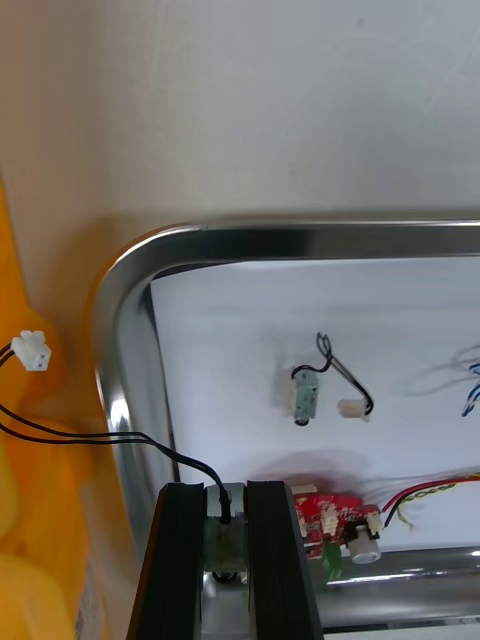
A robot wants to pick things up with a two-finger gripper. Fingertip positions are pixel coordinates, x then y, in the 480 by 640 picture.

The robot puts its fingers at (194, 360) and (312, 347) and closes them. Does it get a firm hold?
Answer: No

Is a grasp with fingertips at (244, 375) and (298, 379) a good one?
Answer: No

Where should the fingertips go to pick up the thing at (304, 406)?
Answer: [[265, 384], [339, 380]]

